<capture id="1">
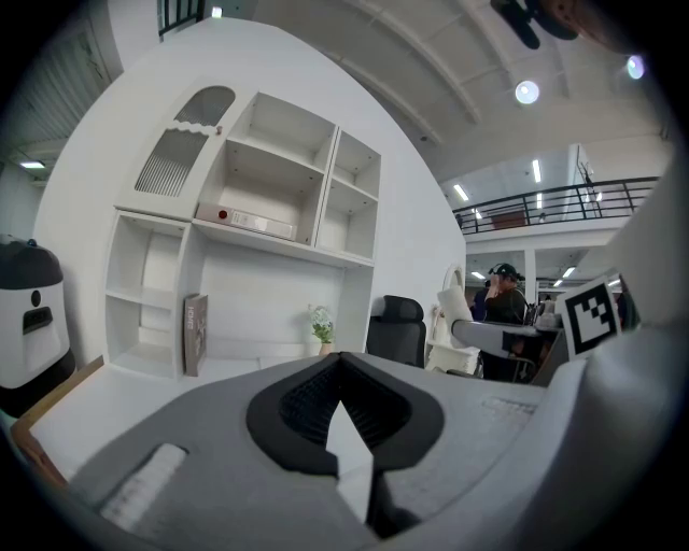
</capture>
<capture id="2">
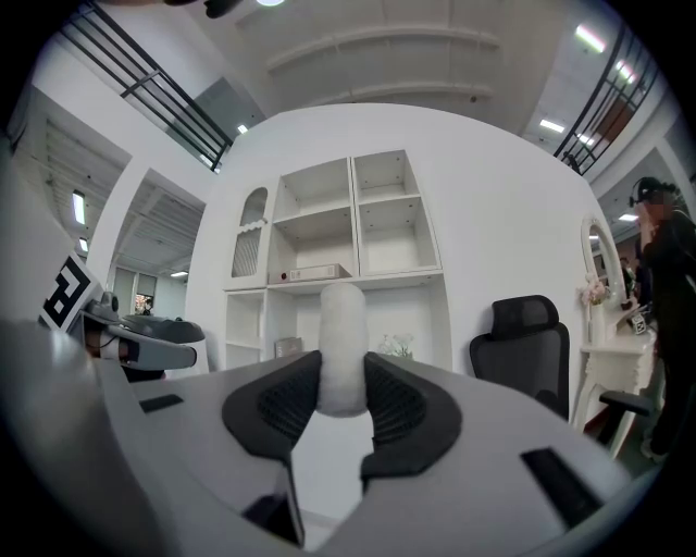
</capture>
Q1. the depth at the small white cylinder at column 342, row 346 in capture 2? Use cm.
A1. 10.1 centimeters

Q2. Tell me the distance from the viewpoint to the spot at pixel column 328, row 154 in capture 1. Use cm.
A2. 62.3 centimeters

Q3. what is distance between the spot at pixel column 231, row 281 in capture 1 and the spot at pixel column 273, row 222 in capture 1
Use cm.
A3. 36.5 centimeters

